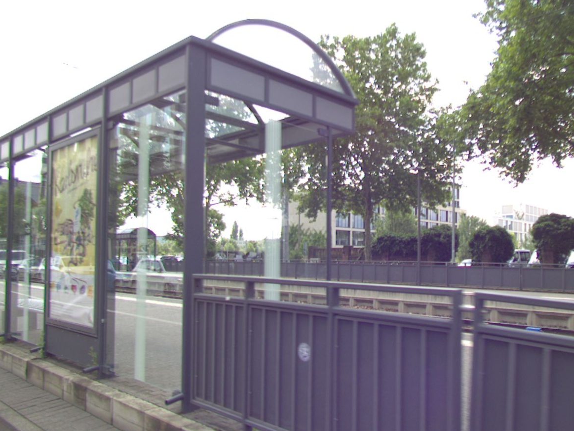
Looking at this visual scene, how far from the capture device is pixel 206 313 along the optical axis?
9.38m

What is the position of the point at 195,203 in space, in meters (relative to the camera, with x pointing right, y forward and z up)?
(-0.63, 3.54, 0.08)

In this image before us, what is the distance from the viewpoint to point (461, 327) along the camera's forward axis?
12.1 metres

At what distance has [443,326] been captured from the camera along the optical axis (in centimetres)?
1228

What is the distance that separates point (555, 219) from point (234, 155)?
107ft

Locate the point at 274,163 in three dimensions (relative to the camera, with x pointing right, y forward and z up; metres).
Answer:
(-0.09, 4.06, 0.41)

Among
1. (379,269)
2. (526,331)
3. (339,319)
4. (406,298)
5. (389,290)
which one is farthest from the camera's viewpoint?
(379,269)

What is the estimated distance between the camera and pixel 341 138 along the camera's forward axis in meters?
4.74

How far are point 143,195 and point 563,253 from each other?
35.2 m

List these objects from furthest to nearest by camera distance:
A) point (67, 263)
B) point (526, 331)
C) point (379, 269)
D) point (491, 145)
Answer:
1. point (379, 269)
2. point (491, 145)
3. point (526, 331)
4. point (67, 263)

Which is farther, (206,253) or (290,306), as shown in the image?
(290,306)

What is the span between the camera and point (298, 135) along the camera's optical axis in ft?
14.7

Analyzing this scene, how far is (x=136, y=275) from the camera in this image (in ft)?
13.3

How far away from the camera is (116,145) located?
4.63 m

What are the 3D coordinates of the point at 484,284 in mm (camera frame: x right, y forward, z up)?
(7163, 17036, -2426)

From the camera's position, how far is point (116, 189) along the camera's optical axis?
15.1 feet

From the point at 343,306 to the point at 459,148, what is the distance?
12639mm

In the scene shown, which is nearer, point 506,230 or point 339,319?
point 339,319

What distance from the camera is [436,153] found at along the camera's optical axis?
30.1 metres

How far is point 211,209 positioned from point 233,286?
1766 centimetres

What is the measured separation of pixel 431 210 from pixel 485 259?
5.59 metres

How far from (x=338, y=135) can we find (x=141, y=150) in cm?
189

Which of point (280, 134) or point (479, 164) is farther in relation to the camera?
point (479, 164)
